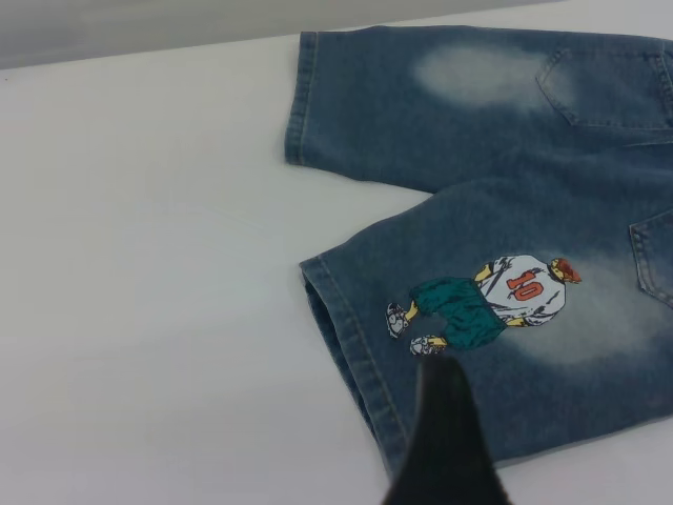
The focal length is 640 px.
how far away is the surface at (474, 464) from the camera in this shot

About 8.7cm

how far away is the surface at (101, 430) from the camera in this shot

About 44.3cm

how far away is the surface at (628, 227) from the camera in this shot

About 54.5cm

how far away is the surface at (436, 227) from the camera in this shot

About 53.0cm

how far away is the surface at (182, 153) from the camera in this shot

About 59.7cm

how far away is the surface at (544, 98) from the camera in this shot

About 63.8cm

